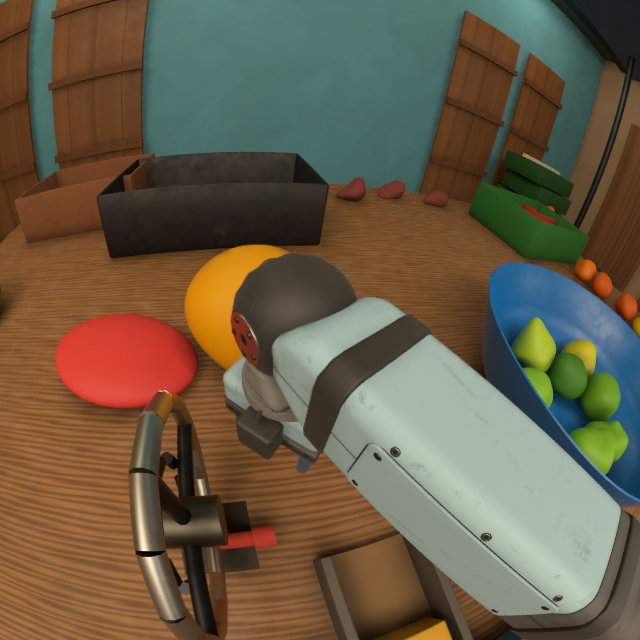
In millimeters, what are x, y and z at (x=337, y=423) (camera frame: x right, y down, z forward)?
(7, 43, 120)

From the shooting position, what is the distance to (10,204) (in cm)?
113.3

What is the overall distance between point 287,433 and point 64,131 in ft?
6.860

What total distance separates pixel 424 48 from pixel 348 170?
1086mm

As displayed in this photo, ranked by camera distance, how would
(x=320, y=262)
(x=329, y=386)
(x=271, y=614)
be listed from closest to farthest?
(x=329, y=386)
(x=320, y=262)
(x=271, y=614)

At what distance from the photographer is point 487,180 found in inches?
85.82

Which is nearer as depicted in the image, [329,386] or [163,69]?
[329,386]

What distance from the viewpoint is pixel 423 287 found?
2.558 ft

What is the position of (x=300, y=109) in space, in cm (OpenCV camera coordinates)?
(-12.0, -129.3, 151.4)

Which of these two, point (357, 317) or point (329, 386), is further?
point (357, 317)

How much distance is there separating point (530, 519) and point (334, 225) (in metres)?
0.999

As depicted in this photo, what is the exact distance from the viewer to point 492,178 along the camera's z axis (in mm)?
2123

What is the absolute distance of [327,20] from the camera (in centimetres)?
111.8

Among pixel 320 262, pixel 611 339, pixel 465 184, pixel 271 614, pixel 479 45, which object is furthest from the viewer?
pixel 465 184

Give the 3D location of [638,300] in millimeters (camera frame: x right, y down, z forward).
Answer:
(3147, -193, 1725)

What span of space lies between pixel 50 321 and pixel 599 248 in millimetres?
4024

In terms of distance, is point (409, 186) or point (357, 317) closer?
point (357, 317)

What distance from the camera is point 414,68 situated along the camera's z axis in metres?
1.422

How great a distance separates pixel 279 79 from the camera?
1.347 meters

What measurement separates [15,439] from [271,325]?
21.79 inches

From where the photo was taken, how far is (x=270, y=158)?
100.0 centimetres

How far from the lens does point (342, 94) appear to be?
1495mm

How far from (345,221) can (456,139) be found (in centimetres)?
156.7
